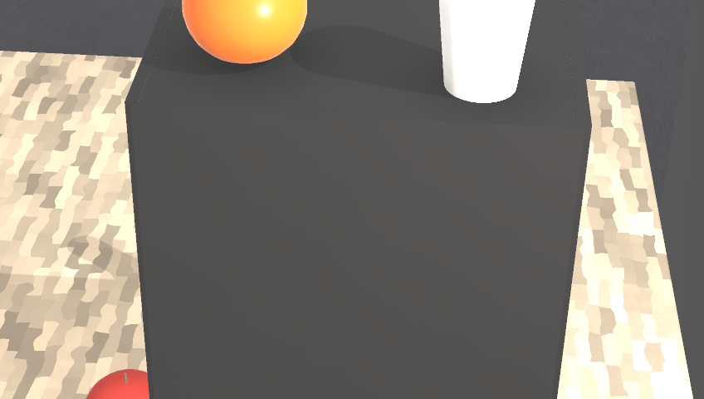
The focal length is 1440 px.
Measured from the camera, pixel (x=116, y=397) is 1.3 meters away.
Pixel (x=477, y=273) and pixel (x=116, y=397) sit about 0.5 meters from each other.
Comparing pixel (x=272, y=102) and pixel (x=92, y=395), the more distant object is pixel (x=92, y=395).
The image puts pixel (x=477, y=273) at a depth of 0.9 meters.
